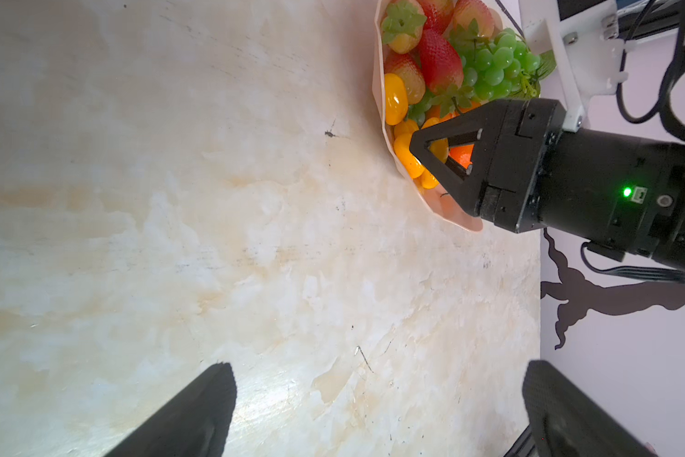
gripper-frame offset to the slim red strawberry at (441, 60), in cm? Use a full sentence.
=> Head 5.9 cm to the right, 7.3 cm up and 23.8 cm forward.
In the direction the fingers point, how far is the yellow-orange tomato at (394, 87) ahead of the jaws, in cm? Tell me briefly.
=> Looks like 20.4 cm.
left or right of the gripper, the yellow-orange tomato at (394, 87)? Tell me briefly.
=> Right, as far as I can tell.
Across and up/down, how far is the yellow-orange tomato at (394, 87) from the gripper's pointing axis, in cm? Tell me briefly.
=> Go 1.7 cm to the right and 5.6 cm up.
